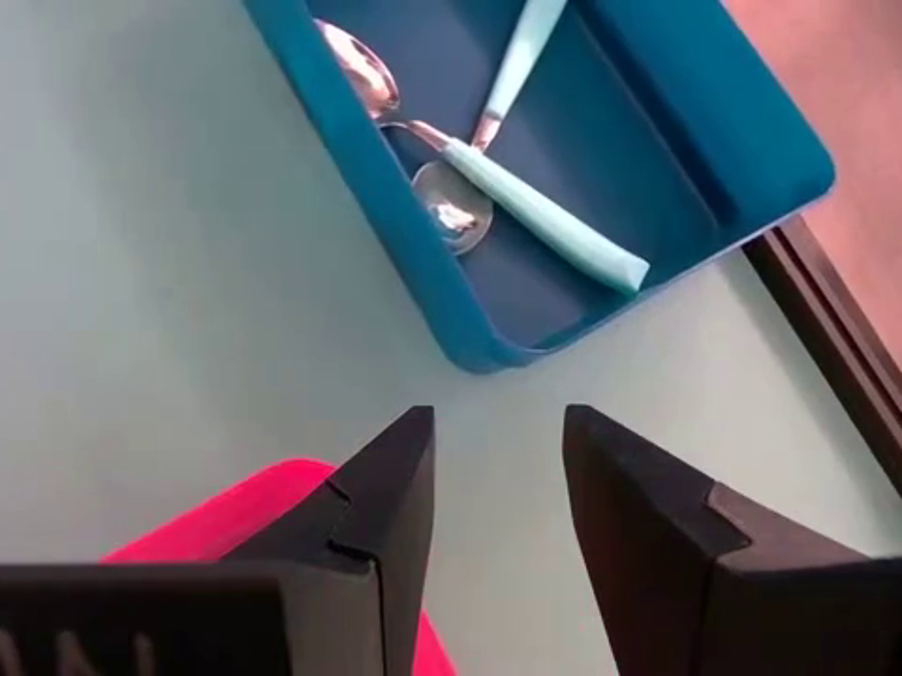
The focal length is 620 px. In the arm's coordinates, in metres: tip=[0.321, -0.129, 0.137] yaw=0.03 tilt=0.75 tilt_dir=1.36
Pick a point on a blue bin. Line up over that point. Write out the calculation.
Blue bin: pixel (656, 132)
Spot straight below the gripper: (401, 519)
Gap right in the image ≈ 0.131 m
Gap up in the image ≈ 0.204 m
Image right, in the arm's axes = (cos(yaw), sin(yaw)) = (cos(0.03), sin(0.03)) = (1.000, 0.030)
Image up, in the arm's axes = (-sin(yaw), cos(yaw)) = (-0.030, 1.000)
Move = gap right × image right + gap up × image up = 0.131 × (1.000, 0.030) + 0.204 × (-0.030, 1.000) = (0.125, 0.208) m
Goal = tip + move = (0.321, -0.129) + (0.125, 0.208) = (0.446, 0.079) m
Length of the move = √(0.125² + 0.208²) = 0.243 m
Lined up before the move (within 0.02 m)? 0.243 ≥ 0.02, so no
